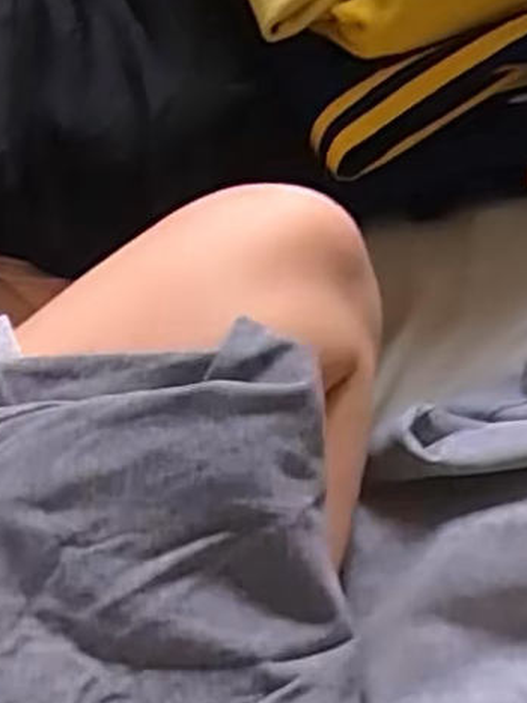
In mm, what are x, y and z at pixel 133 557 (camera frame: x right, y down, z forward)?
(-46, 73, 339)

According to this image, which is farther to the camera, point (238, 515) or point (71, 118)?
point (71, 118)

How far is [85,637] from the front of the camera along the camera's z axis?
0.331 m

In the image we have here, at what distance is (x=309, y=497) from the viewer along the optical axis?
0.361 m

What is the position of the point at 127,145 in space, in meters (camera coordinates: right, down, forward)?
(-0.071, -0.108, 0.493)

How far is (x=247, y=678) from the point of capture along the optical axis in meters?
0.339

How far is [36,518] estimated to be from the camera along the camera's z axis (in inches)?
13.27

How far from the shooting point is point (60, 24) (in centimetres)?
52.5

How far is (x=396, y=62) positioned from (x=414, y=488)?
22.2 cm

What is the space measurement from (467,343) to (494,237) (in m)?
0.076

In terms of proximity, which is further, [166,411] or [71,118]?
[71,118]

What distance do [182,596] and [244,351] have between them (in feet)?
0.310

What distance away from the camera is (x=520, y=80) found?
53.5 centimetres

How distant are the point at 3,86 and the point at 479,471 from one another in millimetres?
287

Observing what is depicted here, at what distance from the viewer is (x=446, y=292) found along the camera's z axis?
540 mm

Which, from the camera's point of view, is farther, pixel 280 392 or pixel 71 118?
pixel 71 118

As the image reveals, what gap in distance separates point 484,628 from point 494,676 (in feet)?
0.070

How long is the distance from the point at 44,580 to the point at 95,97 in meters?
0.269

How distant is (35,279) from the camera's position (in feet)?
1.584

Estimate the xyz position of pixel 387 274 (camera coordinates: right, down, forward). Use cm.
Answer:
(6.8, -4.3, 53.6)

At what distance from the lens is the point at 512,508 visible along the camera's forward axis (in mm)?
458
